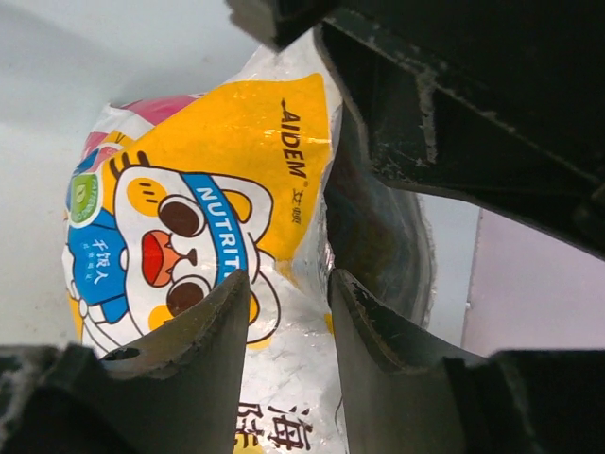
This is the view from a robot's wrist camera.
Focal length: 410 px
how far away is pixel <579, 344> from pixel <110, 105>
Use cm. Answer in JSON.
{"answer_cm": 60.1}
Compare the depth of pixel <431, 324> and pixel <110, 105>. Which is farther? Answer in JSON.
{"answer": "pixel <431, 324>"}
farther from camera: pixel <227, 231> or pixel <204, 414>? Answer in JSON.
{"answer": "pixel <227, 231>"}
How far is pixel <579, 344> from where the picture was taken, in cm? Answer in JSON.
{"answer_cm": 51.4}
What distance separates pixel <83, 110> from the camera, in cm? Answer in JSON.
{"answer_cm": 35.2}
